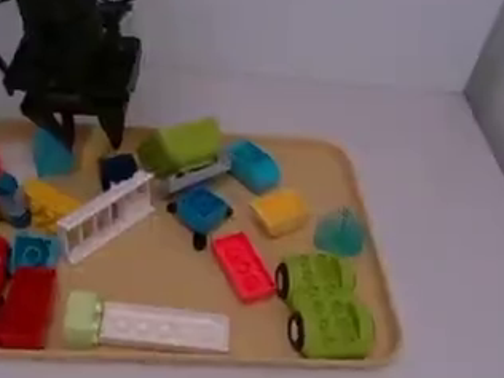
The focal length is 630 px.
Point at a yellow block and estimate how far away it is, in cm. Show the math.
Location: (281, 212)
Opposite edges: (271, 193), (290, 231)
Size in the image = sqrt((290 - 271)^2 + (231 - 193)^2) = 42 px
Real size: about 3.9 cm
Depth = focal length * real size / size in the image = 630 * 3.9 / 42 = 58.5 cm
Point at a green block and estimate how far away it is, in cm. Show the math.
Location: (83, 316)
Opposite edges: (82, 291), (82, 348)
Size in the image = 348 - 291 = 57 px
Real size: about 4.1 cm
Depth = focal length * real size / size in the image = 630 * 4.1 / 57 = 45.3 cm
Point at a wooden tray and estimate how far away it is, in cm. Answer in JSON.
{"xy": [150, 265], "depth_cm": 52.5}
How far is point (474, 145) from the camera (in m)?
0.700
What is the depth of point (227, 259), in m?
0.528
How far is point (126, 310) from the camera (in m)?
0.476
